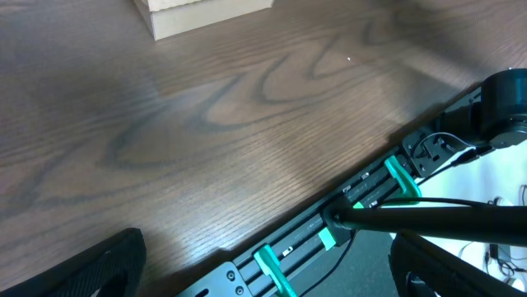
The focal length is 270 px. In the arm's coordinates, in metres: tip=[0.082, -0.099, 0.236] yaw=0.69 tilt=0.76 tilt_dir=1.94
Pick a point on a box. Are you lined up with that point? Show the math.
Box: pixel (173, 16)
Going straight down, the gripper lands at: (204, 225)
Error right in the image ~ -0.059 m
Error up in the image ~ 0.251 m
Image right, in the arm's axes = (cos(yaw), sin(yaw)) = (cos(0.69), sin(0.69)) = (0.771, 0.637)
Image up, in the arm's axes = (-sin(yaw), cos(yaw)) = (-0.637, 0.771)
Move = error right * image right + error up * image up = -0.059 * (0.771, 0.637) + 0.251 * (-0.637, 0.771) = (-0.205, 0.156) m
Goal = tip + move = (0.082, -0.099) + (-0.205, 0.156) = (-0.123, 0.057) m
Length of the move = sqrt((-0.205)**2 + 0.156**2) = 0.258 m
Lined up (within 0.02 m)? 0.258 >= 0.02, so no
